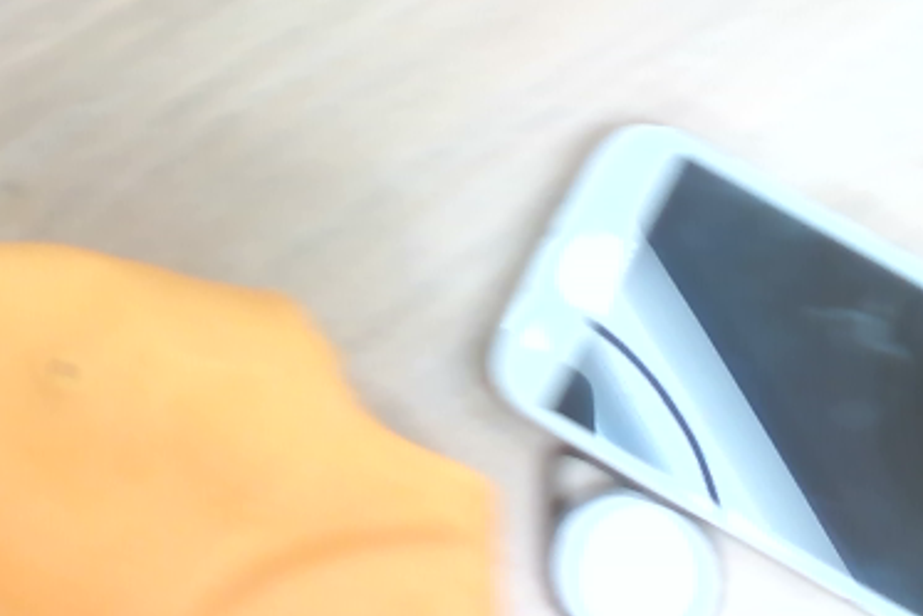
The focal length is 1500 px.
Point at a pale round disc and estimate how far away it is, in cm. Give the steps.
Location: (637, 575)
Opposite edges: (553, 539), (715, 613)
Apparent size = sqrt((715 - 553)^2 + (613 - 539)^2) = 178 px
Physical size ≈ 3.7 cm
Distance = focal length * physical size / apparent size = 1500 * 3.7 / 178 = 31.2 cm
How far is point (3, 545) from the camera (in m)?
0.267
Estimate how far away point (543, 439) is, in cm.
31.8
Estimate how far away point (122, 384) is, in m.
0.269
